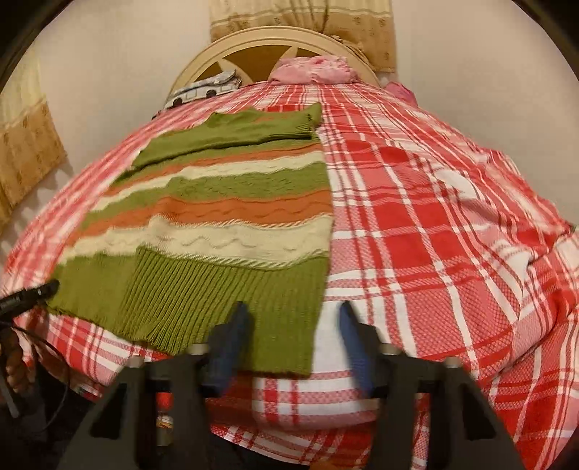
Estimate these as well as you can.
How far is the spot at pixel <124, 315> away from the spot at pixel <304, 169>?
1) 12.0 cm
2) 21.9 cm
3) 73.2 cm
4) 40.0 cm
2) 21.9 cm
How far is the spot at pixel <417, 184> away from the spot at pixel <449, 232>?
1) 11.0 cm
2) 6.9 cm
2) 6.9 cm
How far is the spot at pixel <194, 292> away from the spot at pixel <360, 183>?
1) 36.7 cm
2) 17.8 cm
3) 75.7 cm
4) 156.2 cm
2) 17.8 cm
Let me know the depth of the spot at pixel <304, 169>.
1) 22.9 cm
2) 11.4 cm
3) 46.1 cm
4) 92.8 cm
1) 22.9 cm
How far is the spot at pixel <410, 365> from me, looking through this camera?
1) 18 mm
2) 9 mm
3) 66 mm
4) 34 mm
3) 66 mm
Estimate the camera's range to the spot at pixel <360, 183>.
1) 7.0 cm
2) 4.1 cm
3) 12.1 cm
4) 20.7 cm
4) 20.7 cm
